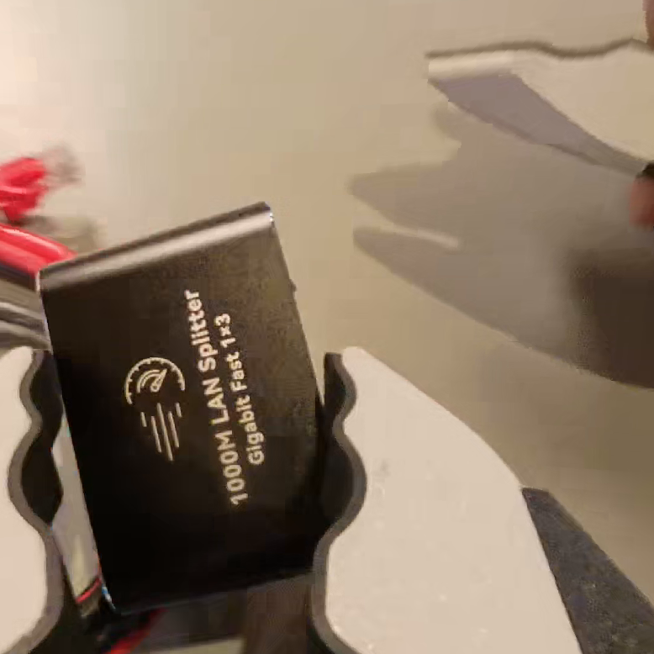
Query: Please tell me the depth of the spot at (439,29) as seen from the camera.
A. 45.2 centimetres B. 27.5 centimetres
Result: B.
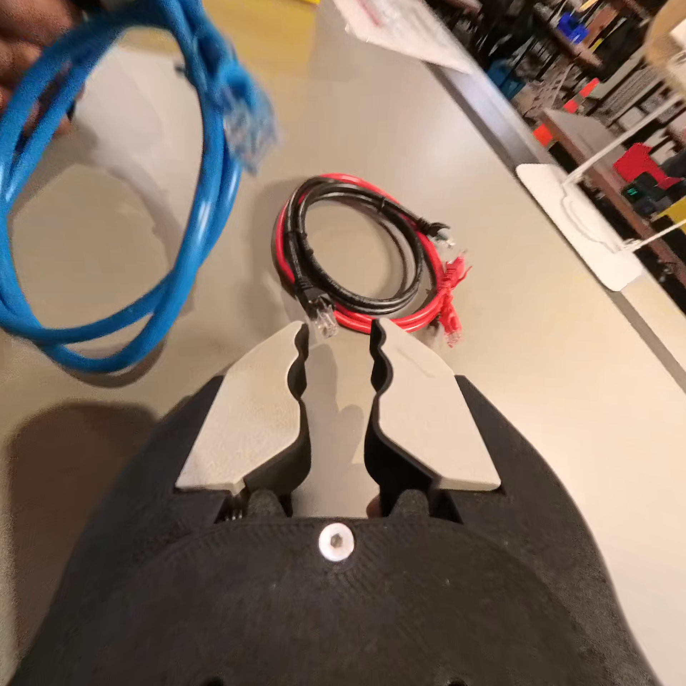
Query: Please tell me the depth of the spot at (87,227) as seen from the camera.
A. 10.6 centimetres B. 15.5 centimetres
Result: B.
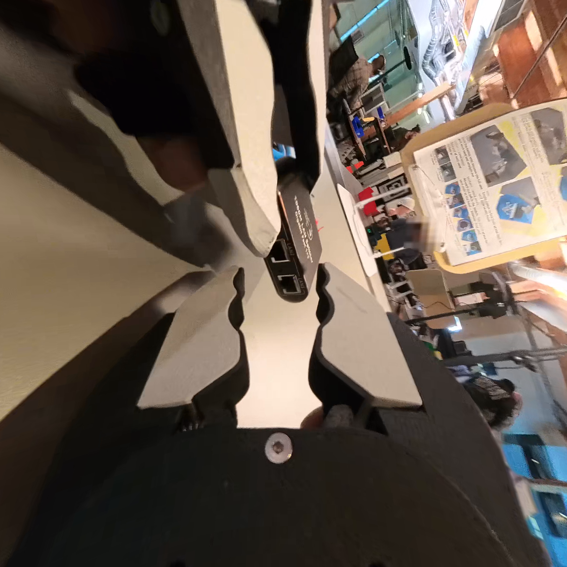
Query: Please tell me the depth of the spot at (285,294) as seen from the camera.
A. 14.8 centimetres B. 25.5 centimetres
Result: A.
